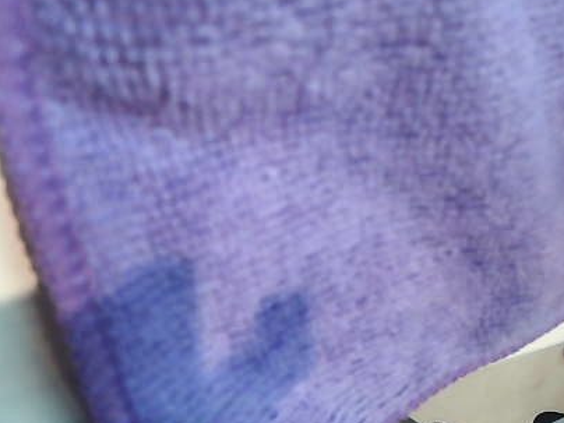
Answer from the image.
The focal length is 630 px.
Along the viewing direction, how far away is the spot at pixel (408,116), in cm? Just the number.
9.3
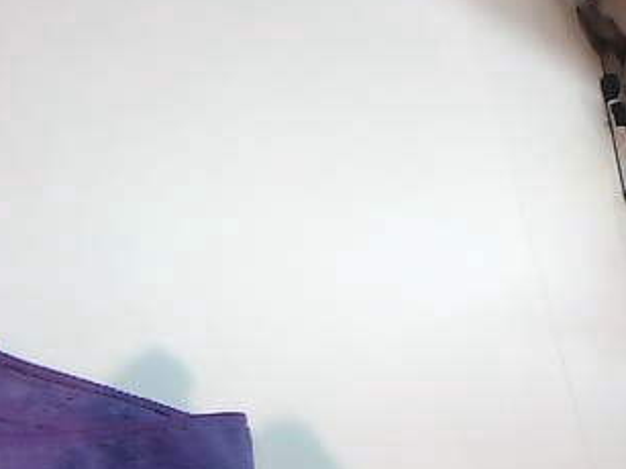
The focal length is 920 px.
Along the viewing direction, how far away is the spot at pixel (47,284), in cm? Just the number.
36.2
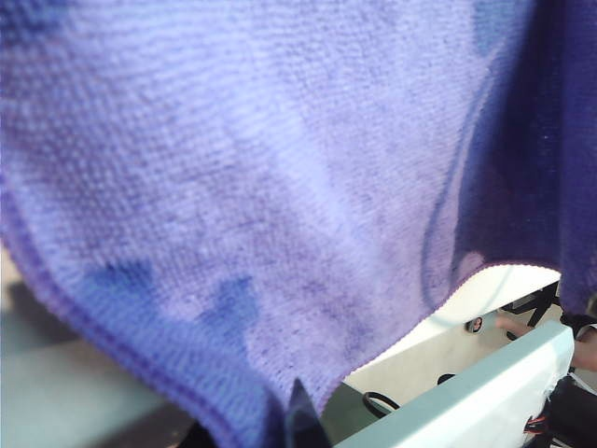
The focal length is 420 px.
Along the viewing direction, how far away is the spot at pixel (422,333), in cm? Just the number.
20.5
